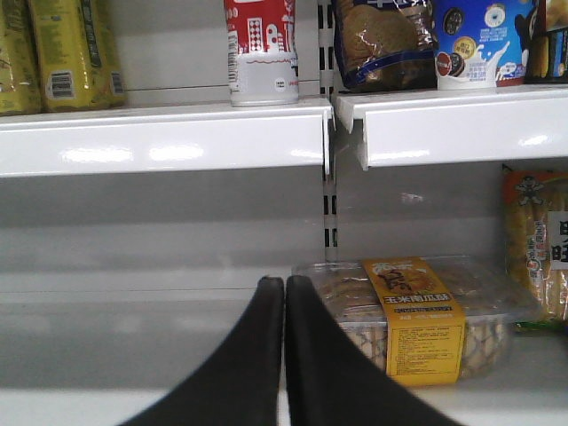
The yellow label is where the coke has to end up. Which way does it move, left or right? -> right
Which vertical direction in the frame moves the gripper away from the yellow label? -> up
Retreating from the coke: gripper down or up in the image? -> down
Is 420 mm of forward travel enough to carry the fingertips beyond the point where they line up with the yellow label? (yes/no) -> yes
